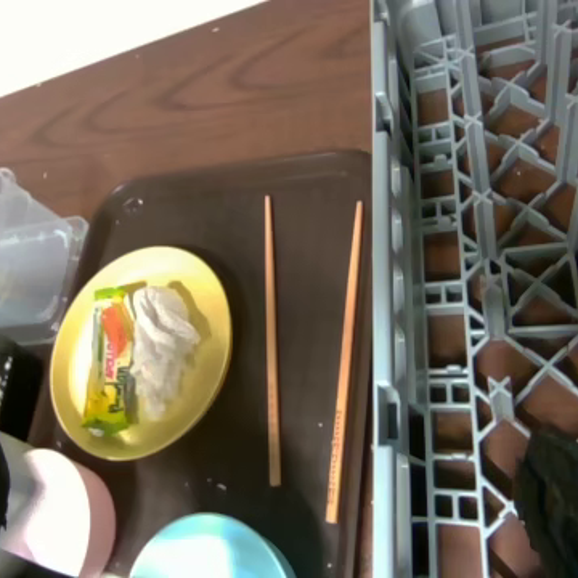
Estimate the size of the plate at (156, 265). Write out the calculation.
Real size: about 18.5 cm
Edges: (91, 454), (191, 254)
Size in the image = sqrt((191 - 91)^2 + (454 - 254)^2) = 224 px
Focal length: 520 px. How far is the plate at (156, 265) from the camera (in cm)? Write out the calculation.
Depth = focal length * real size / size in the image = 520 * 18.5 / 224 = 42.9 cm
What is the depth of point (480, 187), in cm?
35.8
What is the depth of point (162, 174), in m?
0.516
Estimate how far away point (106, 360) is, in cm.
46.2
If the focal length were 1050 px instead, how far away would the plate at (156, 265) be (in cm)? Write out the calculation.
Depth = focal length * real size / size in the image = 1050 * 18.5 / 224 = 86.7 cm
